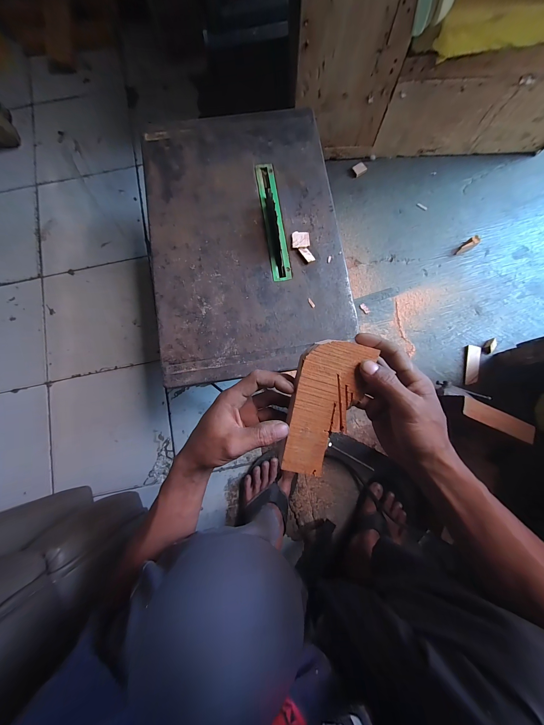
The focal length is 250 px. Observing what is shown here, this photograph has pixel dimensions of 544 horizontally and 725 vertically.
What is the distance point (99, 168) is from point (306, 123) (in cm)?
62.8

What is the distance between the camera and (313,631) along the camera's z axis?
1.174ft

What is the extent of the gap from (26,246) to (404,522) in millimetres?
1189

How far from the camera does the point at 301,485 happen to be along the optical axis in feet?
1.98

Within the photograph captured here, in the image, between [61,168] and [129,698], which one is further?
[61,168]

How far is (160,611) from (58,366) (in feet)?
2.24

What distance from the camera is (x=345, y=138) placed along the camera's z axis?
67.9cm

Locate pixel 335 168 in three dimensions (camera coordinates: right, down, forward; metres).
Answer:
(0.183, -0.558, 0.732)

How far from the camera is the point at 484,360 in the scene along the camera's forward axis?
2.128 feet

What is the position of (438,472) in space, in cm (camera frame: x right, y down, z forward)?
(16.6, 11.0, 25.4)

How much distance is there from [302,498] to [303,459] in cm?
37.6

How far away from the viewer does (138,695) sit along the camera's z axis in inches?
6.16

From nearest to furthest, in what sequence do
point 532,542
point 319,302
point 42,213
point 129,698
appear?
point 129,698
point 532,542
point 319,302
point 42,213

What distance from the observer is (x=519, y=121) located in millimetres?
639

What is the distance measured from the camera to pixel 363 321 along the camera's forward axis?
662 mm

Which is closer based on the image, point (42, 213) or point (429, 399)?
point (429, 399)

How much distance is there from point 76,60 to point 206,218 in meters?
0.87

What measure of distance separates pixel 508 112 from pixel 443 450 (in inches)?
34.67

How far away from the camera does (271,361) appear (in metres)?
0.42

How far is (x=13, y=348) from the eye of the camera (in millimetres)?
666

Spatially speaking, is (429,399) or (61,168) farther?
(61,168)

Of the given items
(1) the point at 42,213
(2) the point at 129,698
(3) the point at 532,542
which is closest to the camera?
(2) the point at 129,698

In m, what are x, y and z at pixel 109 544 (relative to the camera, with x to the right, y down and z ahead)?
(-0.241, 0.268, 0.375)
